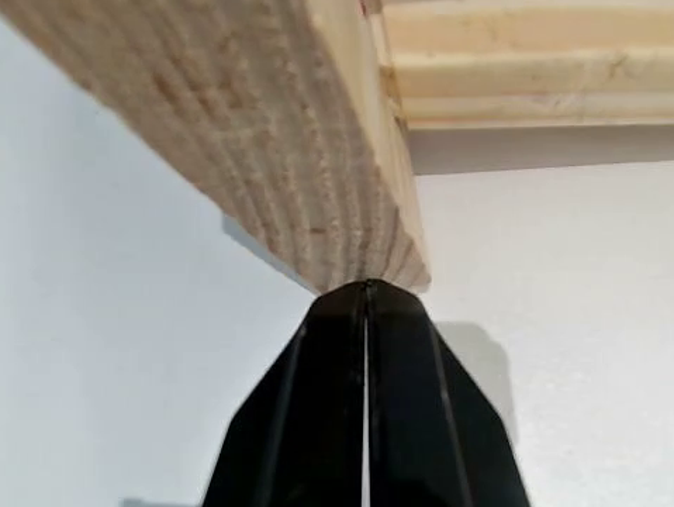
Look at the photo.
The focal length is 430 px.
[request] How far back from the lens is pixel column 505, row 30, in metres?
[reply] Roughly 0.102 metres.
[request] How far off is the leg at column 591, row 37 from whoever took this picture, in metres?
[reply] It's roughly 0.098 metres from the lens.
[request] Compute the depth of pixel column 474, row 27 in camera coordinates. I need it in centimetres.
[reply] 10.4 centimetres.
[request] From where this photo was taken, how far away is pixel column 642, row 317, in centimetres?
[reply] 9.7 centimetres.
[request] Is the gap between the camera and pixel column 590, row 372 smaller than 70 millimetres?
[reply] no
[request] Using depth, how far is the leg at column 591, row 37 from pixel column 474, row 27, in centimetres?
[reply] That's roughly 2.7 centimetres.
